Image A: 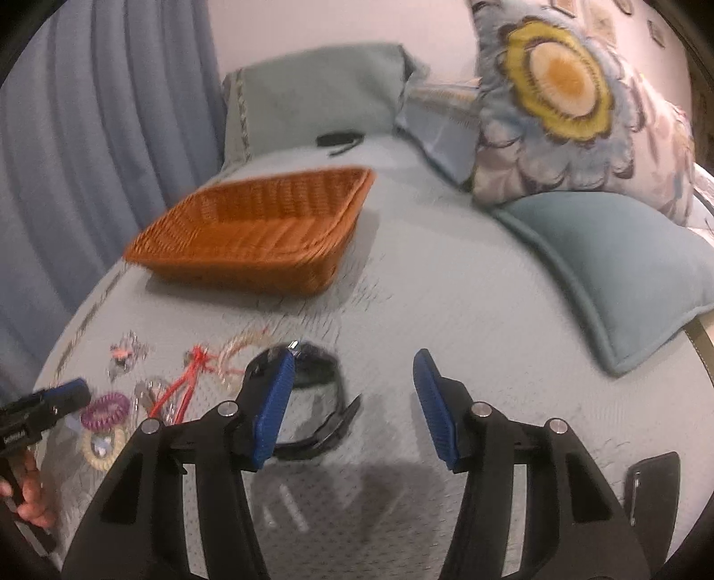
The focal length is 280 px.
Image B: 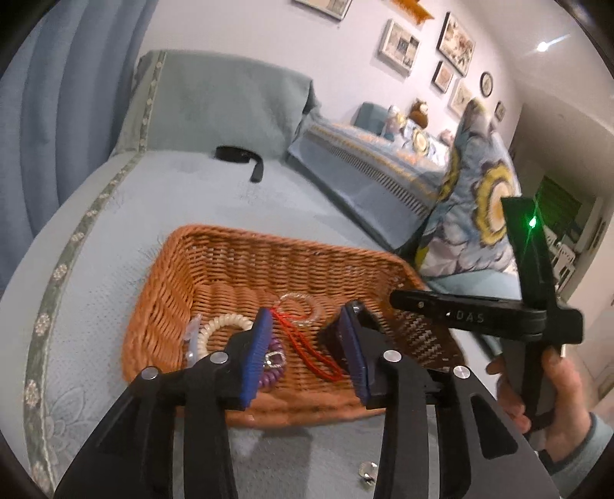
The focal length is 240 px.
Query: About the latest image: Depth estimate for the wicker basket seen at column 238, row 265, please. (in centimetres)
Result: 25.7
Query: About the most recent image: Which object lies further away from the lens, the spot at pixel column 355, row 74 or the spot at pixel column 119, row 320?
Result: spot at pixel column 355, row 74
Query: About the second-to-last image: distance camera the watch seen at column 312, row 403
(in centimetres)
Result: 16.4
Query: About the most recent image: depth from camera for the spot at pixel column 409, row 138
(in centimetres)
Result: 110.5
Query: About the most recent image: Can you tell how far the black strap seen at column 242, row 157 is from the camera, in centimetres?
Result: 80.5
